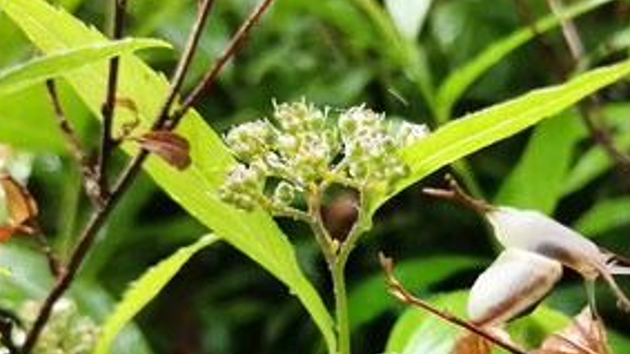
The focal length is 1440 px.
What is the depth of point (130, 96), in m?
0.216
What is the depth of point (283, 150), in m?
0.205
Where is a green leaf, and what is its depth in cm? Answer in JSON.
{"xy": [192, 130], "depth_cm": 21.8}
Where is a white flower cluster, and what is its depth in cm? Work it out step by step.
Pixel: (312, 154)
Edges: (230, 168), (426, 134)
Size in pixels = sqrt((426 - 230)^2 + (168 - 134)^2) = 199 px
Real size ≈ 2.8 cm
Depth = focal length * real size / size in pixels = 1440 * 2.8 / 199 = 20.3 cm
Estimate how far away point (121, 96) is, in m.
0.215
